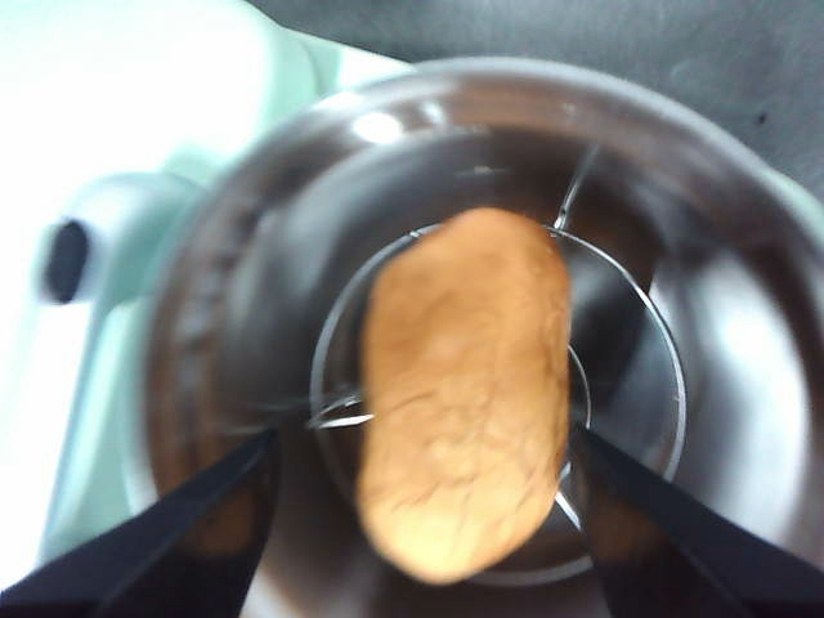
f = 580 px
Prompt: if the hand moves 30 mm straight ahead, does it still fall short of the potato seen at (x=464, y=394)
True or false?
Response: false

